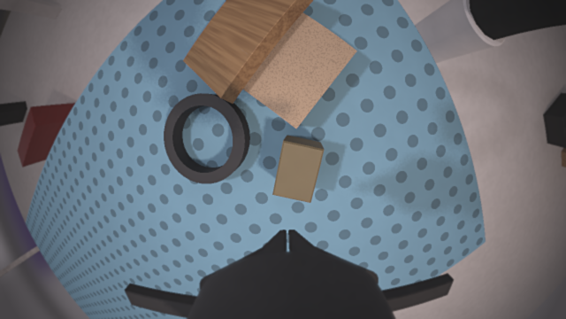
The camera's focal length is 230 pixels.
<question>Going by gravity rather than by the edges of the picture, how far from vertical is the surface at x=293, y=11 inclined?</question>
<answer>31°</answer>
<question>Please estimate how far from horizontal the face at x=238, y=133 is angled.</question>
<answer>1°</answer>
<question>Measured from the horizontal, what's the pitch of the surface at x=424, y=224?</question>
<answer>0°</answer>
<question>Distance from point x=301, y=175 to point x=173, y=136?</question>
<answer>15.5 centimeters</answer>
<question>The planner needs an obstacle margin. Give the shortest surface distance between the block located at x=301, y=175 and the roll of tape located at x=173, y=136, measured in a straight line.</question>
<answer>4.0 centimeters</answer>
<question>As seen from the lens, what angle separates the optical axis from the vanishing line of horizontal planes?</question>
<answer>76°</answer>
